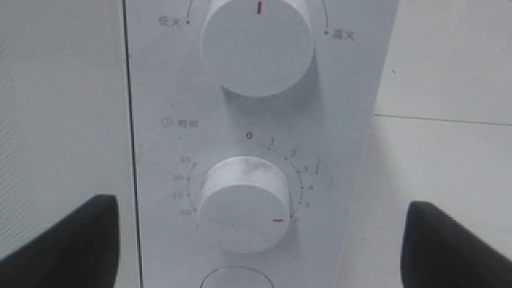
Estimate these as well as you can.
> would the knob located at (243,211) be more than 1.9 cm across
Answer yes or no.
Yes.
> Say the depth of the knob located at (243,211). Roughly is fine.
Roughly 0.19 m.
